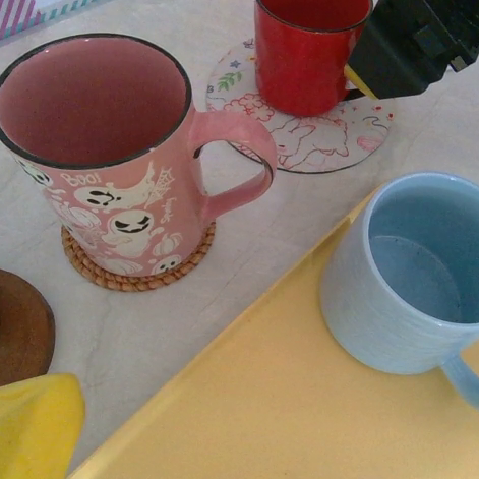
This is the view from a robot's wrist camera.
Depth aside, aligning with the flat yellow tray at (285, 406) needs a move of 3 millimetres to the right and 120 millimetres down.
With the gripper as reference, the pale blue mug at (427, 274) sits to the right.
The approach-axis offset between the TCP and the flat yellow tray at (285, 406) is 104 millimetres.
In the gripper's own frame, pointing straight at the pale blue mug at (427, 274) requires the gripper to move down.
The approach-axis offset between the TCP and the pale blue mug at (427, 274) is 176 millimetres.
